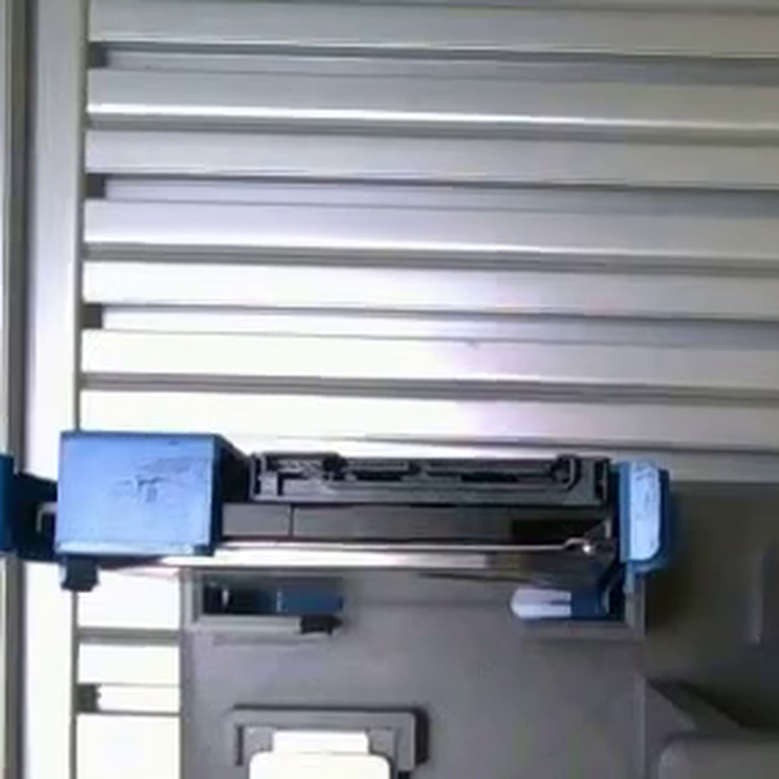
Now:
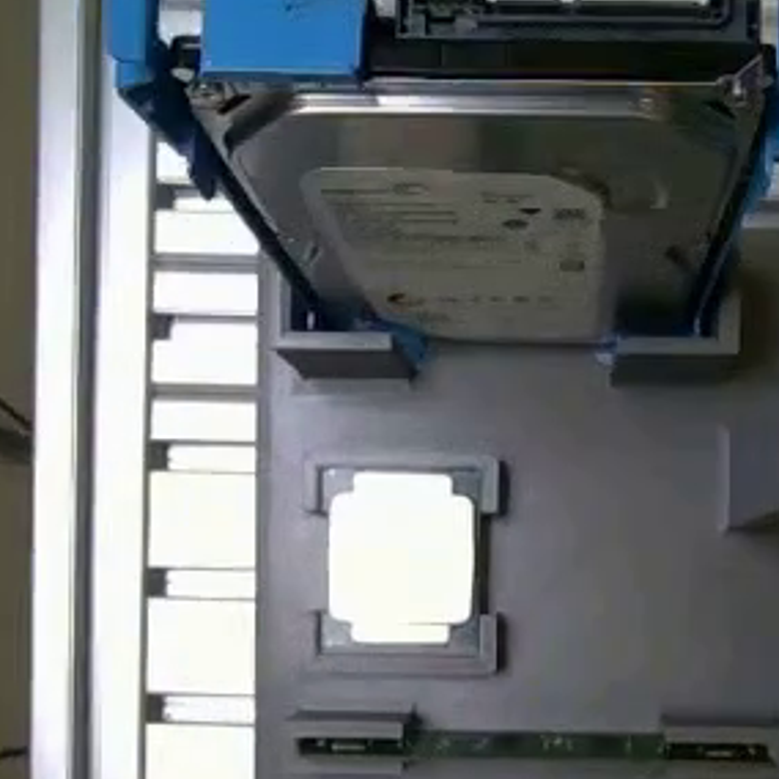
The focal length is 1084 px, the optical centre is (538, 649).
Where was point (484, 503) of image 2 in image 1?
[400, 760]
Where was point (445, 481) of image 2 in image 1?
[362, 740]
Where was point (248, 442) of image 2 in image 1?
[172, 685]
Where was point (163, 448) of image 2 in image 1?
[90, 690]
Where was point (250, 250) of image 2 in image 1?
hidden
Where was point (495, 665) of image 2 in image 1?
out of view
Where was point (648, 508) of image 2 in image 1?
[565, 758]
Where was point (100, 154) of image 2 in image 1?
[24, 398]
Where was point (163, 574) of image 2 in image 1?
out of view
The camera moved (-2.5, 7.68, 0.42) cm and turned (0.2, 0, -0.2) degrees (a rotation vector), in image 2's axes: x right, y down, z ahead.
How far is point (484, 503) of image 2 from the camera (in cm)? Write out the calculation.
In image 1: (400, 760)
Lens distortion: small
With the camera's turn undone = (400, 760) rotated by (-0.2, 0, 0.2) degrees = (400, 763)
Disparity in y = 763 - 503 = 260 px
Pixels from centre = 763 - 649 = 114 px
Depth = (focal length × move down - pixels from centre × move ahead) / disparity = (1084 × 7.68 - 114 × 0.42) / 260 = (8325.12 - 47.88) / 260 = 8277.24 / 260 = 31.8 cm
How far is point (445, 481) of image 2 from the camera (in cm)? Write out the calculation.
In image 1: (362, 740)
Lens distortion: small
With the camera's turn undone = (362, 740) rotated by (-0.2, 0, 0.2) degrees = (362, 743)
Disparity in y = 743 - 481 = 262 px
Pixels from centre = 743 - 649 = 94 px
Depth = (focal length × move down - pixels from centre × move ahead) / disparity = (1084 × 7.68 - 94 × 0.42) / 262 = (8325.12 - 39.48) / 262 = 8285.64 / 262 = 31.6 cm
